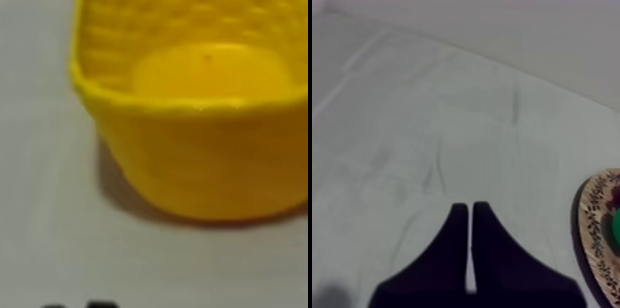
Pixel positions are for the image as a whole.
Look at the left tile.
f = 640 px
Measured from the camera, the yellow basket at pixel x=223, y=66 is 51.1 centimeters away.
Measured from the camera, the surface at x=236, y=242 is 38.2 centimeters away.
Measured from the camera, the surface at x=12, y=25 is 58.2 centimeters away.
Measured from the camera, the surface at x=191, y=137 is 33.0 centimeters away.
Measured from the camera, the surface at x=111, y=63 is 46.1 centimeters away.
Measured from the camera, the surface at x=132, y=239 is 38.8 centimeters away.
